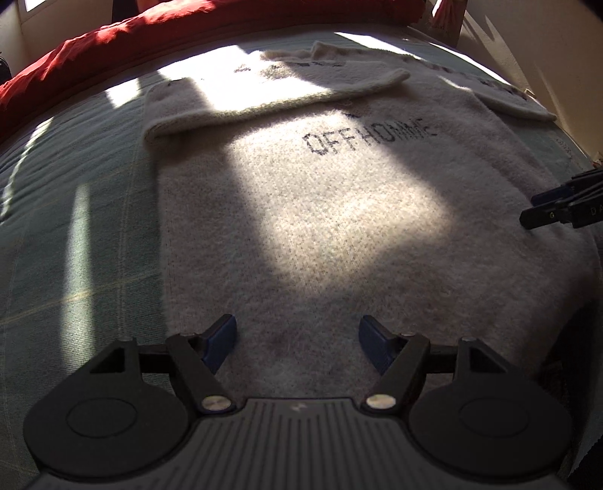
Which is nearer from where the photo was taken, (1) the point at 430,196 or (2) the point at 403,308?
(2) the point at 403,308

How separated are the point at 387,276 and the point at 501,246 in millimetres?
114

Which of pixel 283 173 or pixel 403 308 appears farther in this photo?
pixel 283 173

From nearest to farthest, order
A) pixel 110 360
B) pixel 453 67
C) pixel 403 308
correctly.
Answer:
pixel 110 360 → pixel 403 308 → pixel 453 67

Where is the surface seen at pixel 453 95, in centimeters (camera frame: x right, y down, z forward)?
(23.2, -23.8, 32.5)

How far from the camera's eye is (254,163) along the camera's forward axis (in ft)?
0.77

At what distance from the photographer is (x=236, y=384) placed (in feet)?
0.45

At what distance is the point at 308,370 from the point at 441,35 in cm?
237.3

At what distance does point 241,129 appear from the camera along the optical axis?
26.1 cm

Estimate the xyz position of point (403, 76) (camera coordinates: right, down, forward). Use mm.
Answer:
(143, -243, 309)

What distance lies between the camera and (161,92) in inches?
12.13

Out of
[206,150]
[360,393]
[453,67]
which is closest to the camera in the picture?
[360,393]

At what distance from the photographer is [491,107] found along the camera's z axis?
339 millimetres

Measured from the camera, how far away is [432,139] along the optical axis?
26.3 centimetres

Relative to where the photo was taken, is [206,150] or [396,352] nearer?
[396,352]

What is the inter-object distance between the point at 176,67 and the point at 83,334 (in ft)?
1.79

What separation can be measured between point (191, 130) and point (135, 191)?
86 mm

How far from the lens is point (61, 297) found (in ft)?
0.56

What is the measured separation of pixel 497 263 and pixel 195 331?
22.1 cm

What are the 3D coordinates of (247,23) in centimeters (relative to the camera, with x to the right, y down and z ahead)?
(-13.7, -61.9, 55.6)

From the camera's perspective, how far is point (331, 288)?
0.562ft

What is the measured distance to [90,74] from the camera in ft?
1.51

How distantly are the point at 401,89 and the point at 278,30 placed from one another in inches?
19.00
